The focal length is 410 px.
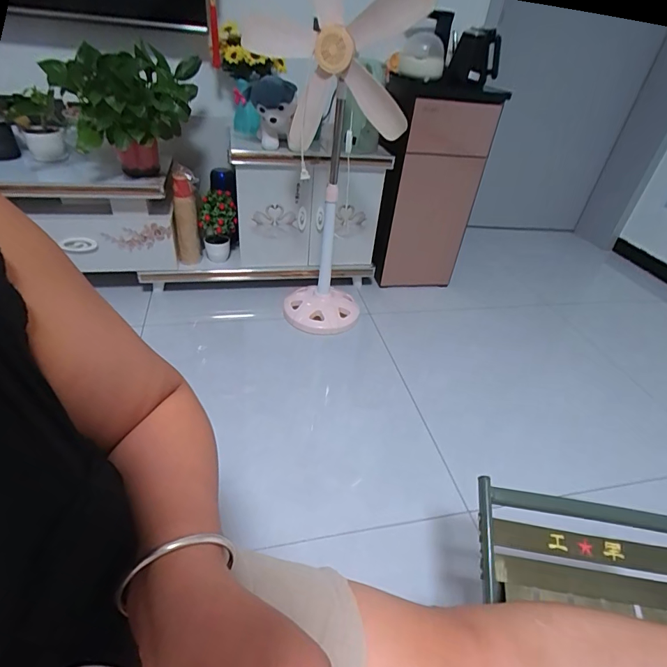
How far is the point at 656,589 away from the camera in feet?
1.918

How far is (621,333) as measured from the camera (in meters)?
1.691

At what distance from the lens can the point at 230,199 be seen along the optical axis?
1.360m

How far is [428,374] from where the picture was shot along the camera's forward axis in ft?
4.613

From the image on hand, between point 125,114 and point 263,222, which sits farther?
point 263,222

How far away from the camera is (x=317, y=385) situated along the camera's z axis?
156.8 cm

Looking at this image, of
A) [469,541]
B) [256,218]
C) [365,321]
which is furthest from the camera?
[365,321]

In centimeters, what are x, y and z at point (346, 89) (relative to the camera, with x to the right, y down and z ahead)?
(3.1, -58.7, 97.5)

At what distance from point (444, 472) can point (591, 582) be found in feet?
1.474

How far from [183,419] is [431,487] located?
2.794 feet

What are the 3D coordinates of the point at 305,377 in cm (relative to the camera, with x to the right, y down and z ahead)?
(-10.7, 17.2, 157.1)

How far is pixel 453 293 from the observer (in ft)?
5.523

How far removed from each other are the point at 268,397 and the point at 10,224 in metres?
1.389

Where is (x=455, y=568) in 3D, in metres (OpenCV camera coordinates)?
(0.253, 0.487, 0.841)

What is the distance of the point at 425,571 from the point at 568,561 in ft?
1.092

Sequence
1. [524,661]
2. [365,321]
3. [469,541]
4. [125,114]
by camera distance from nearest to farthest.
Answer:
[524,661] → [469,541] → [125,114] → [365,321]

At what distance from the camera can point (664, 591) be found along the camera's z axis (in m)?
0.584

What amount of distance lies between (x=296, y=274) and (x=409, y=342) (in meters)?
0.491

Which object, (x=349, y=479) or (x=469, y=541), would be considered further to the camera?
(x=349, y=479)

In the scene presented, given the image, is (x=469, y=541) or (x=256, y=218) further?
(x=256, y=218)

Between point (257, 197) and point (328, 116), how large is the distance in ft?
1.252

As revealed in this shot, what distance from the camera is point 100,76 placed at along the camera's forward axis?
3.563ft

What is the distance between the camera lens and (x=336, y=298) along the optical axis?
145.0 cm
